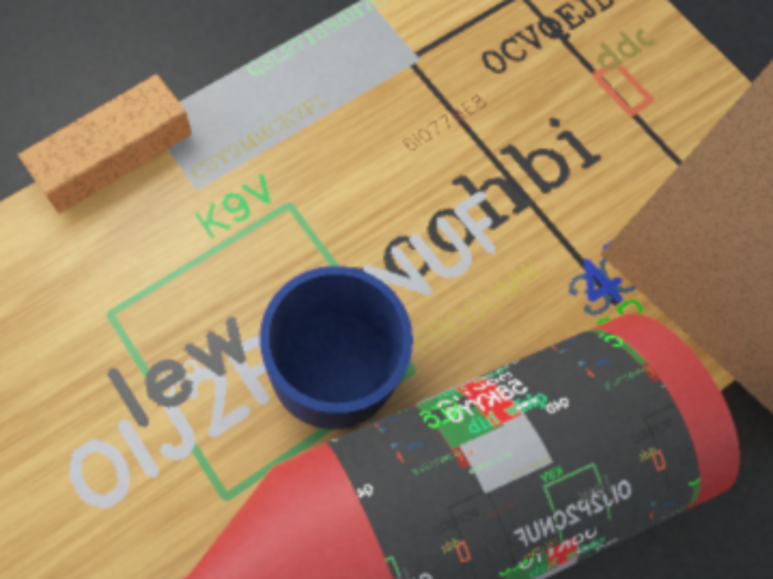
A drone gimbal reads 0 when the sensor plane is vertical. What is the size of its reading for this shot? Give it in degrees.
69
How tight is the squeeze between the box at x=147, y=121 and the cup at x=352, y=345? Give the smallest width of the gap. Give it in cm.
10
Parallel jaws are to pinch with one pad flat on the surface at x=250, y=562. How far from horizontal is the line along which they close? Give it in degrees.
57
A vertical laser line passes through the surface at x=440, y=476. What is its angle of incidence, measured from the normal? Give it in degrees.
12
